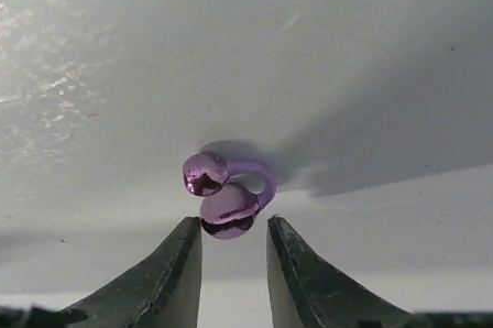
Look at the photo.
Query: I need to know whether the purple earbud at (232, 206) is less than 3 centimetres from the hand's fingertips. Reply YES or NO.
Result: YES.
